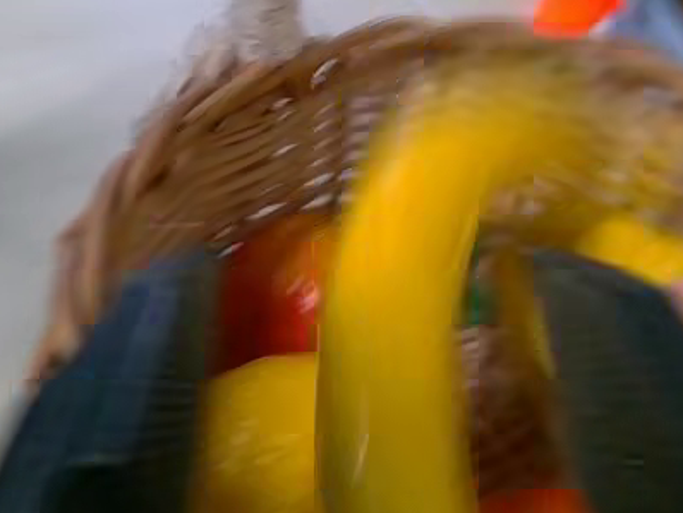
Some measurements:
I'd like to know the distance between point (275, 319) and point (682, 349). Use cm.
13.0
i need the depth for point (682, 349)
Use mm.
74
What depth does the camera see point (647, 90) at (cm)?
19.8
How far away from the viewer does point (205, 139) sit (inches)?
6.9
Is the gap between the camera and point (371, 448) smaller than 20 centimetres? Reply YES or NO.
YES
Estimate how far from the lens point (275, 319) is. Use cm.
19.2
